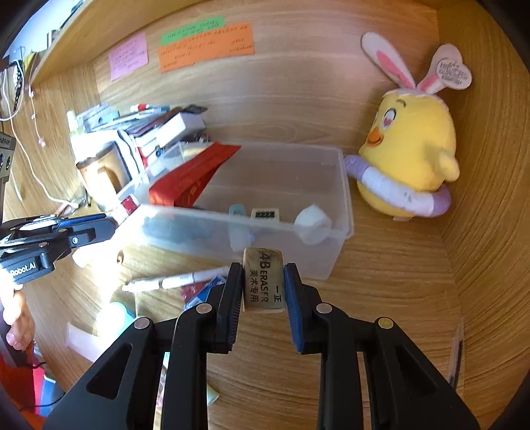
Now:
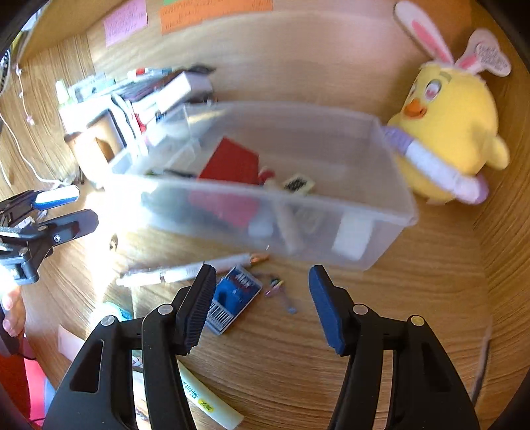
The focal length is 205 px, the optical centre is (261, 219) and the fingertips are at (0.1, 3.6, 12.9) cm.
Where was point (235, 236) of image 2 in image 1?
[218, 253]
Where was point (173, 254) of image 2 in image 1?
[169, 267]
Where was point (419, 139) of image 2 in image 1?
[376, 164]
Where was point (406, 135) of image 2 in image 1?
[364, 162]
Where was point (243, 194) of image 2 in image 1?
[225, 221]
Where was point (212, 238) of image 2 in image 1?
[201, 254]
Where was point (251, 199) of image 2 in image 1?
[231, 225]
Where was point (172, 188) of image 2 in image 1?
[170, 214]
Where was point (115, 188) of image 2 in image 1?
[121, 212]
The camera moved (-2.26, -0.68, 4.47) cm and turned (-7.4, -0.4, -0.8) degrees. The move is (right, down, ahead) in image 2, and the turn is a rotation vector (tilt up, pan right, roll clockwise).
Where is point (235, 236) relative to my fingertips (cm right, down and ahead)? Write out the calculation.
Match in image 1: (218, 253)
Lens distortion: too large to triangulate
Depth ≈ 16.4 cm
Right of the camera = (x - centre x) · depth / focal length = (235 - 261) · 16.4 / 205 = -2.1 cm
Down from the camera = (y - centre y) · depth / focal length = (236 - 219) · 16.4 / 205 = 1.4 cm
Offset = (right, down, depth) - fingertips = (-2.1, 1.4, 16.4) - (0.1, 3.6, 12.9) = (-2.2, -2.2, 3.5) cm
Between the fingers? no
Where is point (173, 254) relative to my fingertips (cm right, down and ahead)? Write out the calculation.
Match in image 1: (169, 267)
Lens distortion: too large to triangulate
Depth ≈ 17.8 cm
Right of the camera ≈ -8.2 cm
Down from the camera ≈ 3.4 cm
Offset = (right, down, depth) - fingertips = (-8.2, 3.4, 17.8) - (0.1, 3.6, 12.9) = (-8.3, -0.2, 4.9) cm
Between the fingers? no
